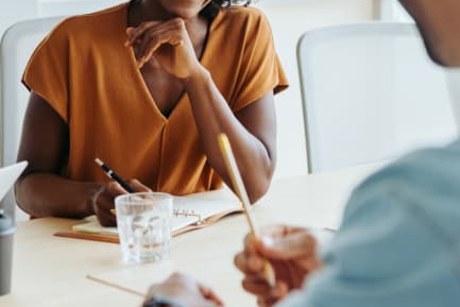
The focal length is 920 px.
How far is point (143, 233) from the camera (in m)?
1.519
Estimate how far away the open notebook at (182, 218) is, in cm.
171.6
